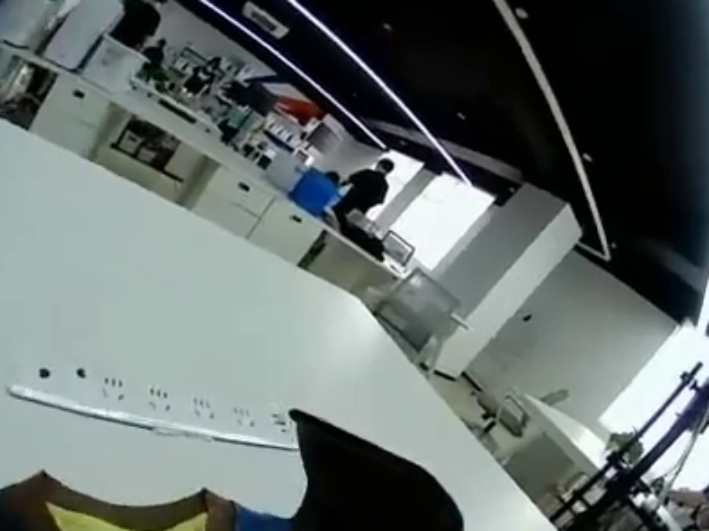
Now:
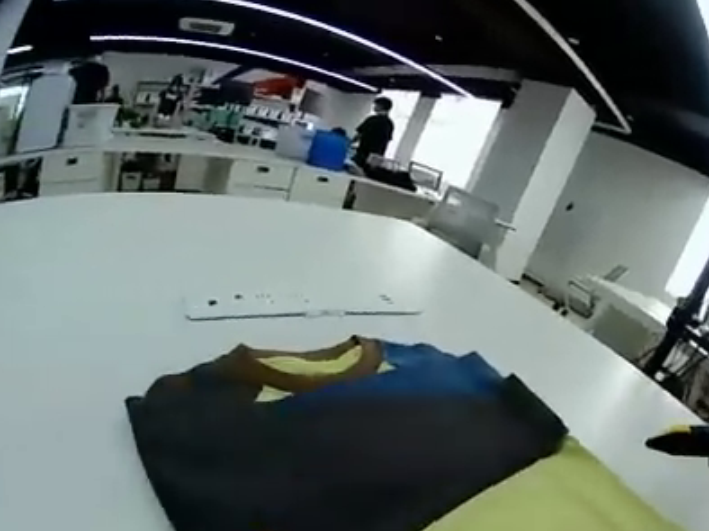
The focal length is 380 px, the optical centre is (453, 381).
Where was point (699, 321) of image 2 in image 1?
[643, 487]
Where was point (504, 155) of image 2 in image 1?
[481, 251]
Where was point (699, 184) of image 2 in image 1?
[661, 324]
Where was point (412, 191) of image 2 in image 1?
[379, 261]
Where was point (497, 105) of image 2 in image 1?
[490, 200]
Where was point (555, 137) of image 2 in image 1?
[535, 246]
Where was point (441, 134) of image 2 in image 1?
[428, 211]
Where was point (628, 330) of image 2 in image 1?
[555, 460]
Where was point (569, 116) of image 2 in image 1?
[556, 229]
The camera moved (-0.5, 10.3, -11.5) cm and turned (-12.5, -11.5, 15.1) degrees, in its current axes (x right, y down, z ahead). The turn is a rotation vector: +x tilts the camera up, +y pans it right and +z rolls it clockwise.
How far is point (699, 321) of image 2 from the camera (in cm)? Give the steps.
Match in image 1: (643, 487)
Lens distortion: too large to triangulate
Estimated depth ≈ 83.0 cm
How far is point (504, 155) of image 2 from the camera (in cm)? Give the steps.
Match in image 1: (481, 251)
Lens distortion: too large to triangulate
Estimated depth ≈ 393.4 cm
